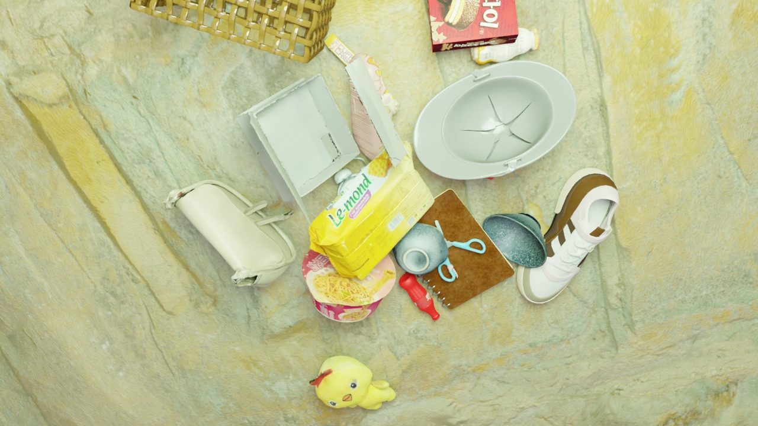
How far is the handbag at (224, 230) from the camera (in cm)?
99.9
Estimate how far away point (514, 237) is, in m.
1.006
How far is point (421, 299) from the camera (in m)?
1.102
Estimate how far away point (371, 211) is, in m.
0.920
